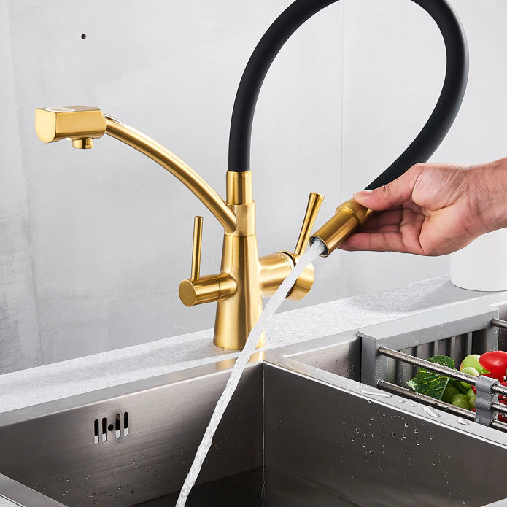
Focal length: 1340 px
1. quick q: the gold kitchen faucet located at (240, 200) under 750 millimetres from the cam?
No.
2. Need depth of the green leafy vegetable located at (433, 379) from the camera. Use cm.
141.1 centimetres from the camera.
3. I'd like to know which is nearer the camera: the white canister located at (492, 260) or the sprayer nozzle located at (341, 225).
The sprayer nozzle is the nearer one.
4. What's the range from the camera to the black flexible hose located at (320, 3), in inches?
That's 55.0 inches.
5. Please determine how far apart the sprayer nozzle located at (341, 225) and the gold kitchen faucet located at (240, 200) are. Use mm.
Roughly 165 millimetres.
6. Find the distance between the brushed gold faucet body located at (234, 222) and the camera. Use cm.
It's about 141.3 centimetres away.
